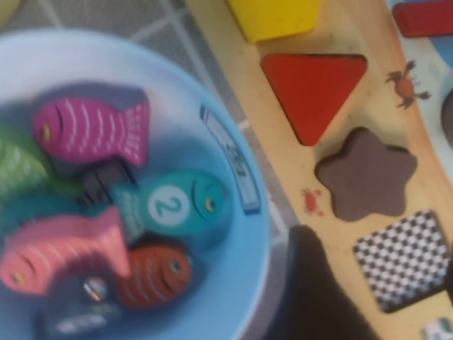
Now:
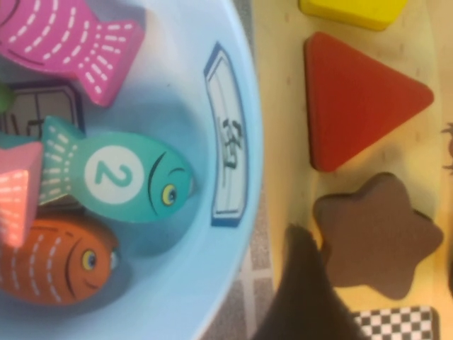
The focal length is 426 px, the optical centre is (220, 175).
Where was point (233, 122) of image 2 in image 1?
[232, 147]
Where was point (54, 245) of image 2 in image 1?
[148, 265]
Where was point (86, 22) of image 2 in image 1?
[110, 115]
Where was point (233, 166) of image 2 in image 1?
[244, 174]
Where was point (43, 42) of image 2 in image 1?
[89, 141]
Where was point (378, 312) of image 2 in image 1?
[391, 226]
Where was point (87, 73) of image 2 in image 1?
[125, 148]
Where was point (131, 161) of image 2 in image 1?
[176, 192]
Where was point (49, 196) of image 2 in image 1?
[133, 236]
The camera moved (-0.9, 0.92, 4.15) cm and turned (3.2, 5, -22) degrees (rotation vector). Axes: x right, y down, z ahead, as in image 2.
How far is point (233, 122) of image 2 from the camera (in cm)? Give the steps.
In image 1: (232, 147)
Lens distortion: small
Without the rotation = (232, 147) rotated by (-3.2, -5, 22) degrees = (201, 170)
Parallax in y = 170 - 122 = 48 px
Pixels from centre = 170 - 175 = -5 px
Depth = (focal length × move down - pixels from centre × move ahead) / parallax = (426 × 0.92 - (-5) × 4.15) / 48 = (391.92 - (-20.75)) / 48 = 412.67 / 48 = 8.6 cm
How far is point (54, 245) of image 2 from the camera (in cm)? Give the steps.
In image 1: (148, 265)
Lens distortion: small
Without the rotation = (148, 265) rotated by (-3.2, -5, 22) degrees = (75, 250)
Parallax in x = 75 - 54 = 21 px
Pixels from centre = 75 - 220 = -145 px
Depth = (focal length × move right - pixels from centre × move ahead) / parallax = (426 × (-0.9) - (-145) × 4.15) / 21 = (-383.4 - (-601.75)) / 21 = 218.35 / 21 = 10.4 cm
